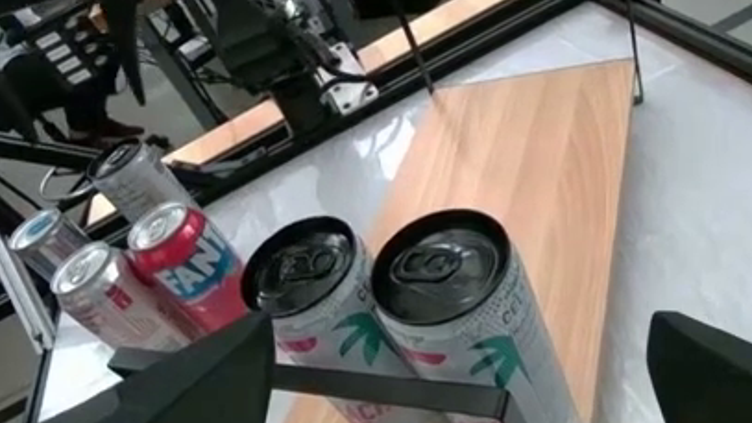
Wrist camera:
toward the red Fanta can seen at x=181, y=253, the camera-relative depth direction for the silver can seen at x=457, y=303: farther
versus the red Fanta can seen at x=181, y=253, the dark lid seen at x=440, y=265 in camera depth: closer
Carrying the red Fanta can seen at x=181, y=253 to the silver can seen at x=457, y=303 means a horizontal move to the right in the frame.
